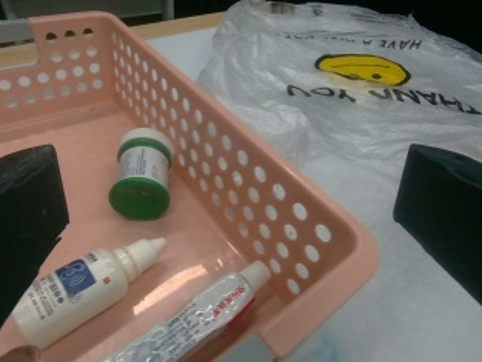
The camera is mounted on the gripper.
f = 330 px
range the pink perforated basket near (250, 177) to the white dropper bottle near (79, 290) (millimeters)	105
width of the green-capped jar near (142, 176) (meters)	0.03
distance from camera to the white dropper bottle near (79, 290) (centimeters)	16
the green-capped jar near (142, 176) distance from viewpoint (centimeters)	21
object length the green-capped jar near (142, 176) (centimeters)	6
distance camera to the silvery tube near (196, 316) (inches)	7
